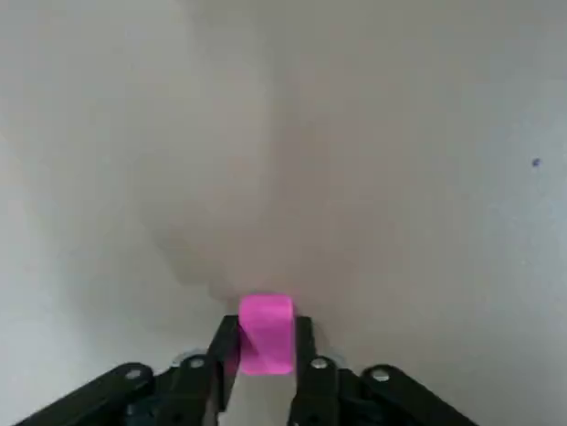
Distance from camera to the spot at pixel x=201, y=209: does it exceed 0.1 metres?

Yes.

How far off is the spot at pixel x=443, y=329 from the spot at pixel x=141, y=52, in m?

Best guess: 0.181 metres.

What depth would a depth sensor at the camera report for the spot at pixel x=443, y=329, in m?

It's about 0.167 metres away.

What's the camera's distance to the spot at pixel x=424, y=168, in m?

Maybe 0.153 metres.

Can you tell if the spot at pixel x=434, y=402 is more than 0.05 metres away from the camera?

Yes.

